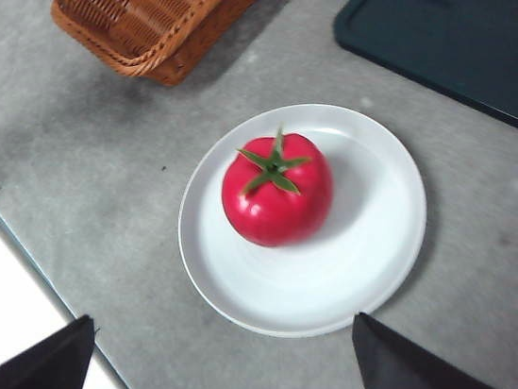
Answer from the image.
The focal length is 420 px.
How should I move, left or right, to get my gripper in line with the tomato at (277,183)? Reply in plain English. To grasp the tomato at (277,183), the jaws have to slide right.
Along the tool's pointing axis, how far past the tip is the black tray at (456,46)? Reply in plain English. The approach-axis offset between the TCP and the black tray at (456,46) is 25.6 cm.
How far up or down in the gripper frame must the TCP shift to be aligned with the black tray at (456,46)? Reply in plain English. The up/down move of the end effector in its own frame that lines it up with the black tray at (456,46) is 8.2 cm up.
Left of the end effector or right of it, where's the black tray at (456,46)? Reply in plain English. Horizontally, the black tray at (456,46) is offset from the gripper to the right.
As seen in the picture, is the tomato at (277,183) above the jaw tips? Yes.
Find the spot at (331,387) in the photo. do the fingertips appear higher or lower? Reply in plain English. In the photo, the fingertips appear higher than the spot at (331,387).
